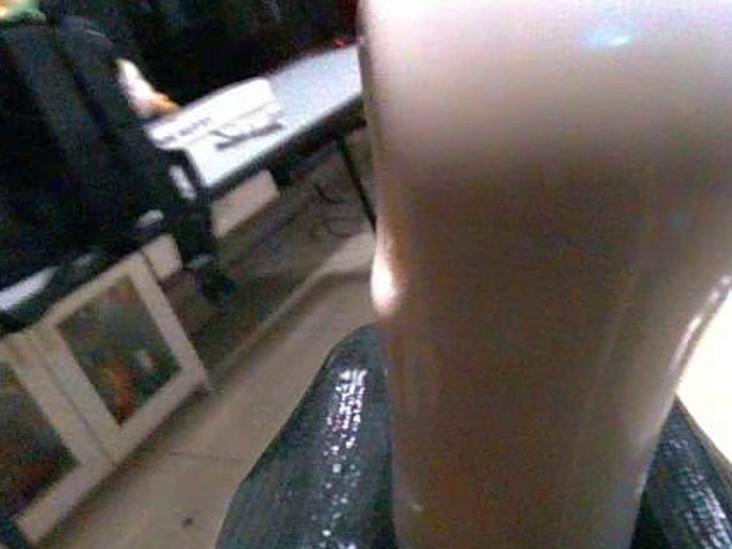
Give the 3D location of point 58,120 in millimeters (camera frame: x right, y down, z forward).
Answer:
(-309, -156, 730)

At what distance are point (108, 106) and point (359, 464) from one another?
0.783 m

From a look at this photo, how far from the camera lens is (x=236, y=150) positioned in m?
1.113

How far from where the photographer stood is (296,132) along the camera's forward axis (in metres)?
1.098

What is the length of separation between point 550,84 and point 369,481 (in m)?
0.035

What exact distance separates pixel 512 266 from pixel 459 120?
0.44 inches

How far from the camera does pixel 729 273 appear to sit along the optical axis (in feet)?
0.190

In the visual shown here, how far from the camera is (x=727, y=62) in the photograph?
0.048m

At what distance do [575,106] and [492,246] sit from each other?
1.1 centimetres

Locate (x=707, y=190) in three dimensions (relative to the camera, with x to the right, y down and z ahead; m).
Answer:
(0.025, -0.006, 0.049)

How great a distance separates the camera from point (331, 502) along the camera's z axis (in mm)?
58

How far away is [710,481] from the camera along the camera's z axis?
0.060m

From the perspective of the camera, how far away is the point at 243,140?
1.177 m

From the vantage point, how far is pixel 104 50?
78.8 cm

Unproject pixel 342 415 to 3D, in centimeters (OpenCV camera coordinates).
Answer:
(-0.2, 1.3, 6.4)

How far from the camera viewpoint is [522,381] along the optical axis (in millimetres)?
55
